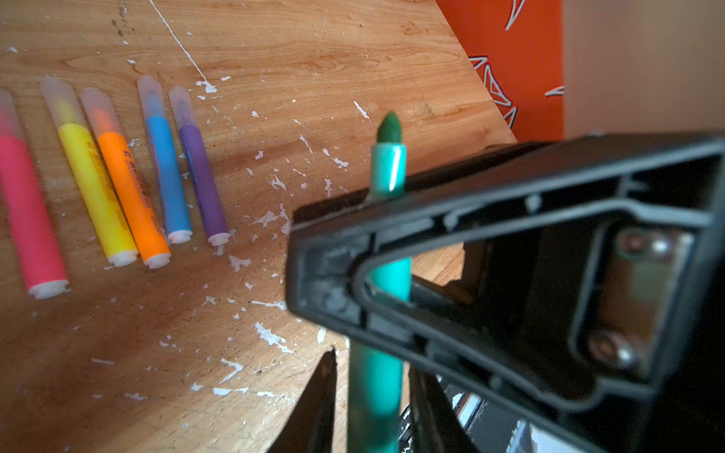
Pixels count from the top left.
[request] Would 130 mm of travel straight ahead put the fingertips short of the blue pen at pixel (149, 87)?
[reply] yes
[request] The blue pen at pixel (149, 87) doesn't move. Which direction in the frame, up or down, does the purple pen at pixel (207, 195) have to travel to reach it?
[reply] up
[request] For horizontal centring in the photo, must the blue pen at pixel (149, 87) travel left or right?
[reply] right
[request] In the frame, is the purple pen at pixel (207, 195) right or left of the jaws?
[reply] left
